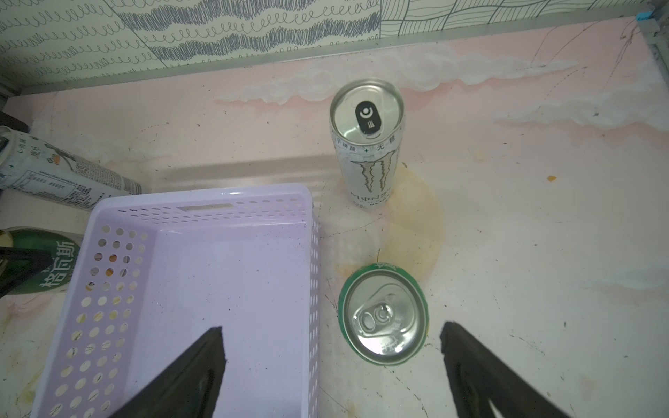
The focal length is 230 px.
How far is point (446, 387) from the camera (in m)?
0.23
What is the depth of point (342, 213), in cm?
30.1
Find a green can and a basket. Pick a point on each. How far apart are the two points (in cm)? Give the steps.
Green can: pixel (384, 318), depth ≈ 15.7 cm
Basket: pixel (196, 260), depth ≈ 31.4 cm
Offset in the image plane ≈ 21.7 cm
Depth offset = 31.4 − 15.7 = 15.7 cm
Total distance = √(offset in the image plane² + depth offset²) = √(21.7² + 15.7²) = 26.8 cm
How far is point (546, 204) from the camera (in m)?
0.27
